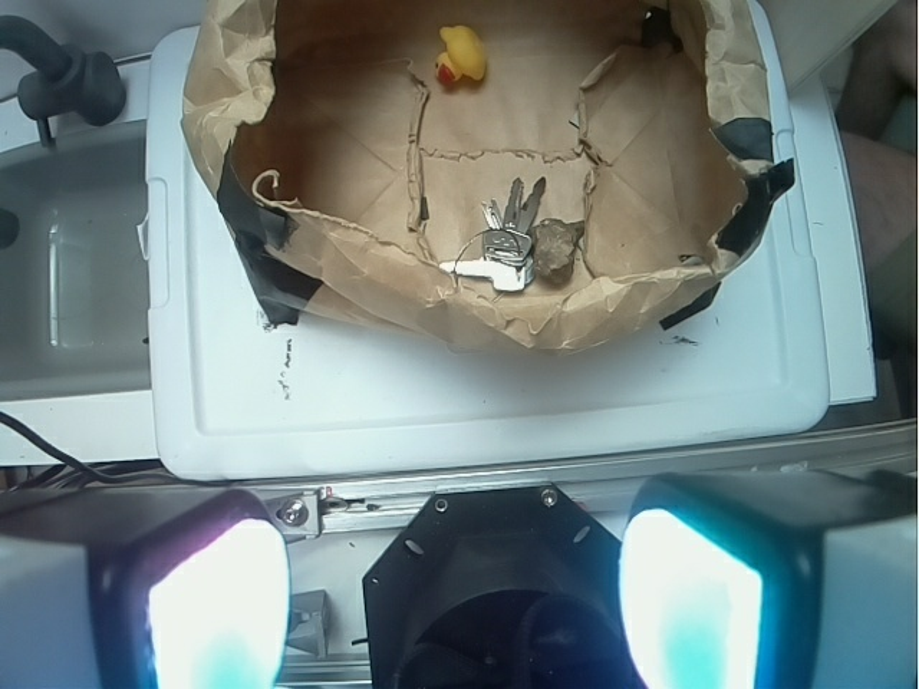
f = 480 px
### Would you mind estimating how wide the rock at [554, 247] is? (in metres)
0.022 m

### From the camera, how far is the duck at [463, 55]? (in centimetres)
27.2 cm

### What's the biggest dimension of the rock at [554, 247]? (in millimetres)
38 mm

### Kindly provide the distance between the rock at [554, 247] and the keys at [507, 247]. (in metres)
0.031 m

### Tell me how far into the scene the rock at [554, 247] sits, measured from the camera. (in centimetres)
26.1 cm

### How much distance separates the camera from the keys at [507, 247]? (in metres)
0.280 m

